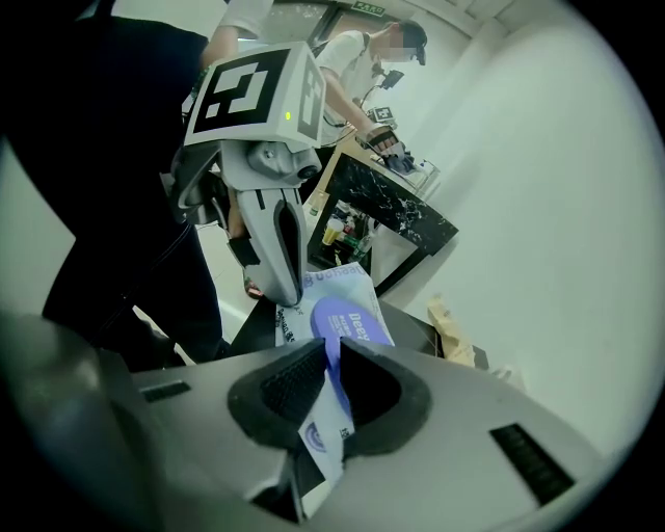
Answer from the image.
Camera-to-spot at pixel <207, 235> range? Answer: Close to 99.2 centimetres.
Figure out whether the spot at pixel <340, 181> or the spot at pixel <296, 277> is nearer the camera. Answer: The nearer one is the spot at pixel <296, 277>.
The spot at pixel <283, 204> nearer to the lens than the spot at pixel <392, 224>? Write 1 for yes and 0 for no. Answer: 1
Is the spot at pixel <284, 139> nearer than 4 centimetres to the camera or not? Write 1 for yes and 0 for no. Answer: 0
